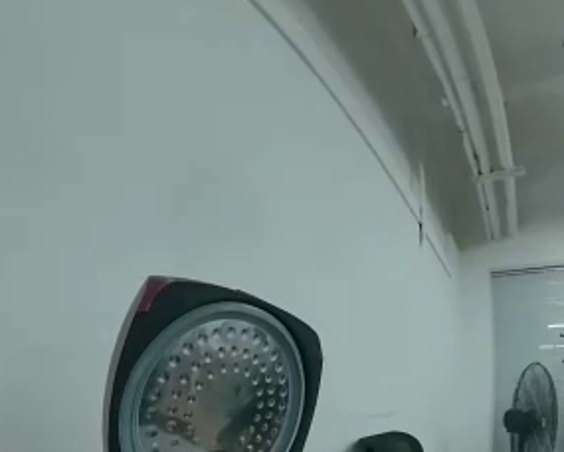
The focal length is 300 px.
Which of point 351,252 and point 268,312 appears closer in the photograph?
point 268,312

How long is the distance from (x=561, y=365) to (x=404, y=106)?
8.159 feet

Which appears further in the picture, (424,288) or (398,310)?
(424,288)

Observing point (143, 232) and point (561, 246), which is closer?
point (143, 232)

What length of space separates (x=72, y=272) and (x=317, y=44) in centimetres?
125.9

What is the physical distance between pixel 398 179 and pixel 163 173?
1.381 meters

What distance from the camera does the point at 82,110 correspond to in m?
0.455

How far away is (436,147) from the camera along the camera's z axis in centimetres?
282.5

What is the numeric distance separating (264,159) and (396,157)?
116.5 cm

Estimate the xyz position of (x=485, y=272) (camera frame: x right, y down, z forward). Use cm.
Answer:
(193.2, 35.3, 246.3)

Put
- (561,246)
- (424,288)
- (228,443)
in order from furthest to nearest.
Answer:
(561,246), (424,288), (228,443)

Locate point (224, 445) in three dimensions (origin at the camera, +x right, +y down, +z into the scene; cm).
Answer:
(-6.8, 22.9, 26.2)

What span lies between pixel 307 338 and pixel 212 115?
0.534 meters

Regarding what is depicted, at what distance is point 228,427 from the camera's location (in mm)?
271

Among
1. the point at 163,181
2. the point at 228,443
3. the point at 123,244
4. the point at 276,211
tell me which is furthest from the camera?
the point at 276,211

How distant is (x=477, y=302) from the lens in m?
2.364

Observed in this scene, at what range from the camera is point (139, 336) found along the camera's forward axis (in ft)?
0.740

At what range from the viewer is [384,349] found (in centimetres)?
105.5

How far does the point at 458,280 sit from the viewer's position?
257.5 cm

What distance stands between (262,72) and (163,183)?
509mm

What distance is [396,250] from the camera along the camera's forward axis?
1.366m

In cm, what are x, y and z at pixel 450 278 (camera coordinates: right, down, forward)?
(141.2, 38.6, 226.5)

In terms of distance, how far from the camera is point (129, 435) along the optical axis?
19.5 centimetres
